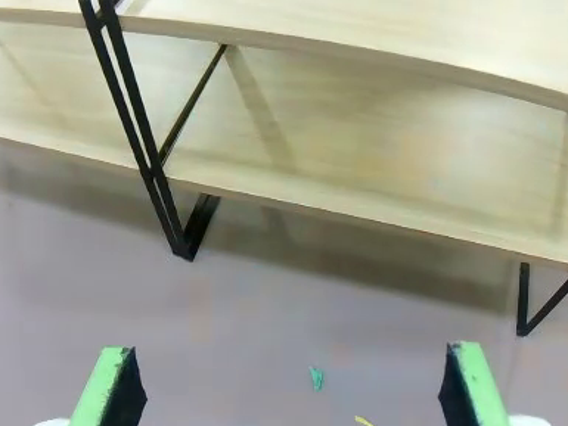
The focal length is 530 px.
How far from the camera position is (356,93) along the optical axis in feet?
1.764

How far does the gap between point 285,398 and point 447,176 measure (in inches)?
10.86

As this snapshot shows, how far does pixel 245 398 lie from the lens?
1.735ft

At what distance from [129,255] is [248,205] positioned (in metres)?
0.159

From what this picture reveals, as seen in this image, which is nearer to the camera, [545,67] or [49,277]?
[545,67]

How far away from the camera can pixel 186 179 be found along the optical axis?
1.575 ft

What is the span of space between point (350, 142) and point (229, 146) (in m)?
0.115

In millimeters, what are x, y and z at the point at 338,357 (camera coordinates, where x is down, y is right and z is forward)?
(154, 58, 551)

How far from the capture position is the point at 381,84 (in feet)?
1.784

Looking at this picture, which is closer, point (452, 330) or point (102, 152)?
point (102, 152)

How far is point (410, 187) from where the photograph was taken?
46.9 cm

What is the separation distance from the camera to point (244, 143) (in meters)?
0.503

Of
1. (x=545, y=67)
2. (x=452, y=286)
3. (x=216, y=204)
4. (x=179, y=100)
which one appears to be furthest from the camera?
(x=216, y=204)

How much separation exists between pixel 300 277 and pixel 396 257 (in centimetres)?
11.5

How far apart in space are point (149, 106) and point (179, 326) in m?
0.240

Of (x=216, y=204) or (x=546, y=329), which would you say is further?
(x=216, y=204)

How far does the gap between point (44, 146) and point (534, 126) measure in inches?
20.03

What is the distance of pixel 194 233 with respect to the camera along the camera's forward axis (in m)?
0.632

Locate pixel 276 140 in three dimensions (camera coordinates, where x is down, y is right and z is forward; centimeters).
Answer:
(-6.9, -0.7, 50.3)

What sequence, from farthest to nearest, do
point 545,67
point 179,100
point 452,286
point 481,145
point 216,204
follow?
1. point 216,204
2. point 452,286
3. point 179,100
4. point 481,145
5. point 545,67

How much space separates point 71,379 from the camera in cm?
53.9

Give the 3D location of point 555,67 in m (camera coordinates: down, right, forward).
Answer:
(-0.094, 0.174, 0.303)

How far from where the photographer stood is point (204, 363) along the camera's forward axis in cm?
55.0
